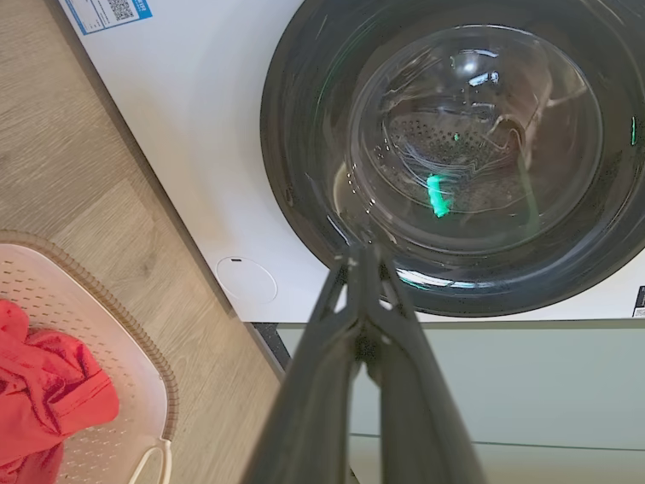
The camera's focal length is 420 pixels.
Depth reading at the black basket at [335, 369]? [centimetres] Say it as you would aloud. black basket not visible
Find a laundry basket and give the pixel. [124, 318]
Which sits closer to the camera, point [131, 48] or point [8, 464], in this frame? point [8, 464]
